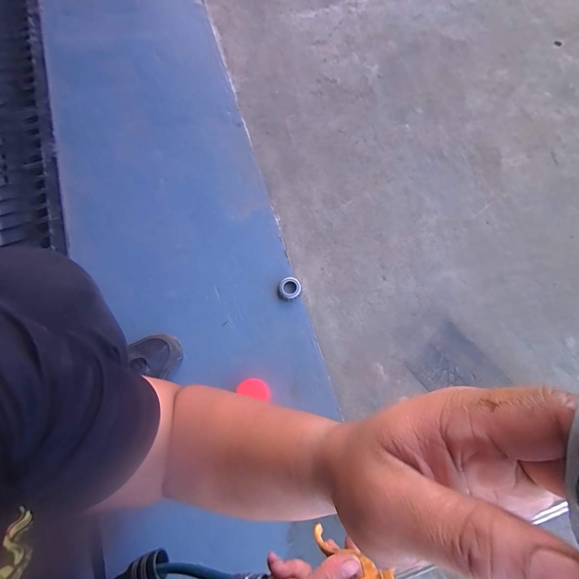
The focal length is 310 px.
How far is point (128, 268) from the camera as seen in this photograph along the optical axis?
2.347 feet

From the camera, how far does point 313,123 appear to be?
2.811 feet

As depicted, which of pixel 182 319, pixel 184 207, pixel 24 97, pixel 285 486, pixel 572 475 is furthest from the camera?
pixel 24 97

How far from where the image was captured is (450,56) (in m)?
0.94

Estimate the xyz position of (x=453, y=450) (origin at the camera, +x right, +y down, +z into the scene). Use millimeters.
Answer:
(62, 61, 118)

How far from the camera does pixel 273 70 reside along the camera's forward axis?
2.973 ft

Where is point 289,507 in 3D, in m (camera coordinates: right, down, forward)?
(0.000, 0.145, 0.207)

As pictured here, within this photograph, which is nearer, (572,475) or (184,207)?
(572,475)

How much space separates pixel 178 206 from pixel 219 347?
0.37 m

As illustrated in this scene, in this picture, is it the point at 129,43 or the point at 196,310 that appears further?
the point at 129,43

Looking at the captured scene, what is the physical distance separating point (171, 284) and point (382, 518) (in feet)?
2.22

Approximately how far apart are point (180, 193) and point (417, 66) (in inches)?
30.67

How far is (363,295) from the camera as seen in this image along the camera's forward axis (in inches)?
28.02

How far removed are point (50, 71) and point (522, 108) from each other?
53.52 inches

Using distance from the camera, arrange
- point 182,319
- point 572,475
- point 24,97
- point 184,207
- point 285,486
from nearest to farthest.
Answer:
1. point 572,475
2. point 285,486
3. point 182,319
4. point 184,207
5. point 24,97

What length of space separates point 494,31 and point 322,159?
721mm

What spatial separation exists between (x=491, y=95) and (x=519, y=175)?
0.868 feet

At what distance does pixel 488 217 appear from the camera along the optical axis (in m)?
0.77

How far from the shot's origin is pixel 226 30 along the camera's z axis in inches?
38.07

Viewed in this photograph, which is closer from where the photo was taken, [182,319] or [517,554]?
[517,554]

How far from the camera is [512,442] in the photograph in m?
0.10

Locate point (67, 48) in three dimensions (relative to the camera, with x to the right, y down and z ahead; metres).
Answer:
(-0.684, -0.744, 0.959)

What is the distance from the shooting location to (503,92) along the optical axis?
0.89m
